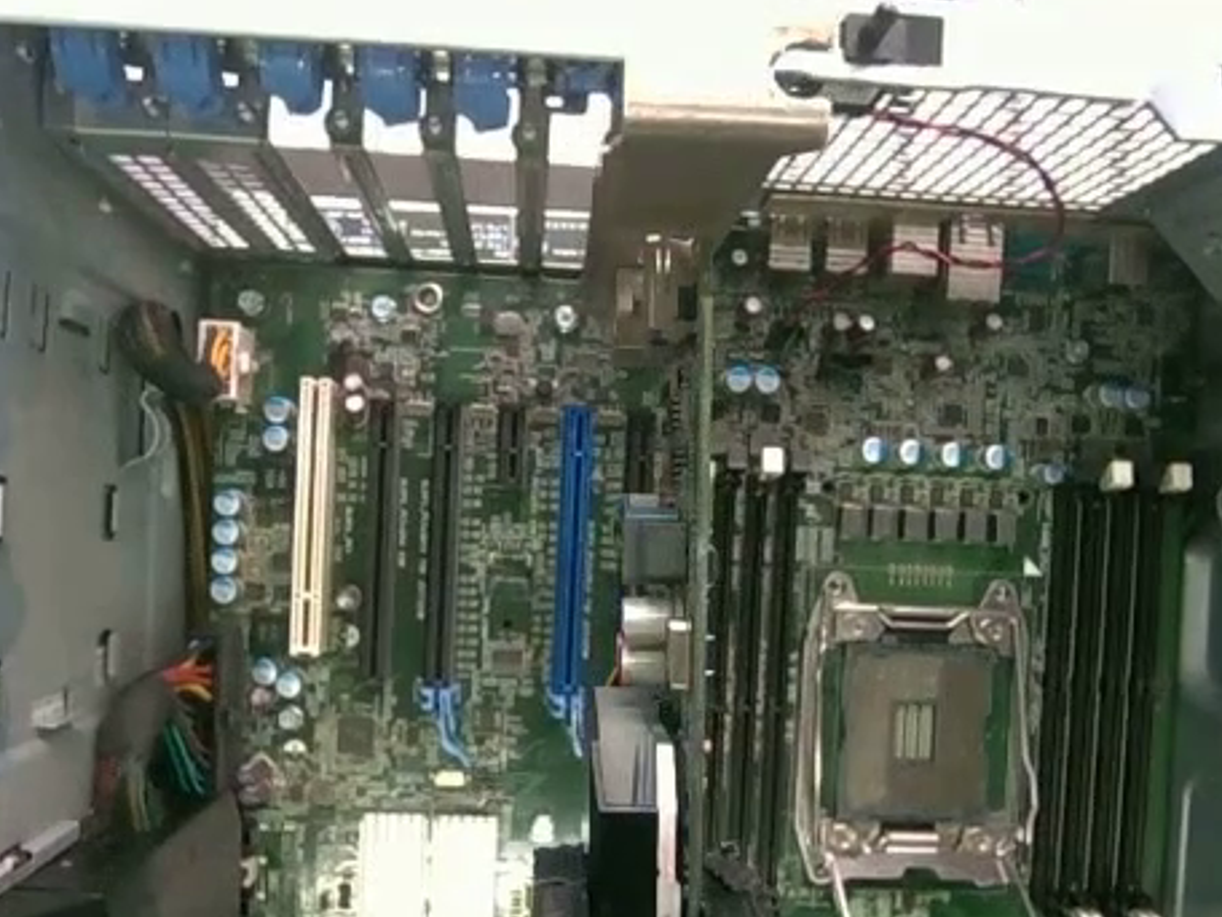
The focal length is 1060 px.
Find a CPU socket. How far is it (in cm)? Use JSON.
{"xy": [909, 722], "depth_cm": 34.9}
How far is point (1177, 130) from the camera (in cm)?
21.2
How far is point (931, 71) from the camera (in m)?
0.20
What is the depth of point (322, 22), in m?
0.19
